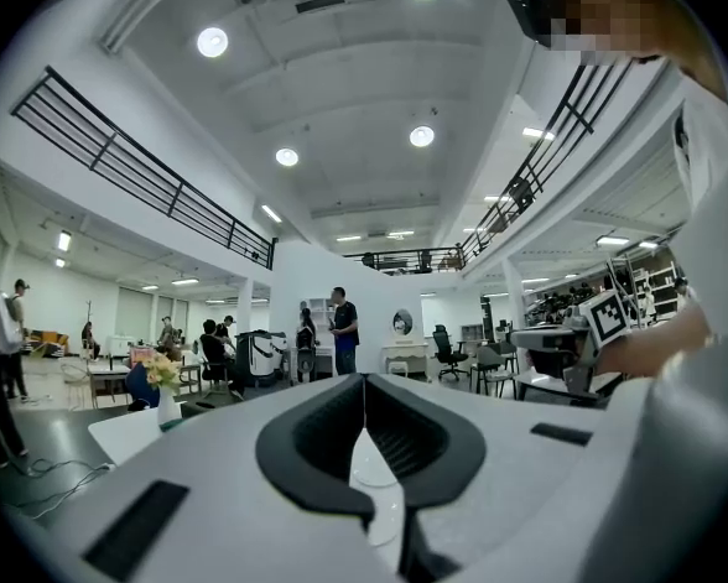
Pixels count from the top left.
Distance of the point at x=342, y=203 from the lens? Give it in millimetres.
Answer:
approx. 7220 millimetres
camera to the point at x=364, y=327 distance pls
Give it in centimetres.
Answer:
approx. 446.3 centimetres
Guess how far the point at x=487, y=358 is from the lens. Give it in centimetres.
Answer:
approx. 234.6 centimetres
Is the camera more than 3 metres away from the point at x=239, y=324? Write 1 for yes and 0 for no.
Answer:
1
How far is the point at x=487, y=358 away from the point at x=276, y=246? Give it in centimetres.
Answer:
approx. 572.0 centimetres
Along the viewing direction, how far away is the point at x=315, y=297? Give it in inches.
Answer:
approx. 182.8 inches
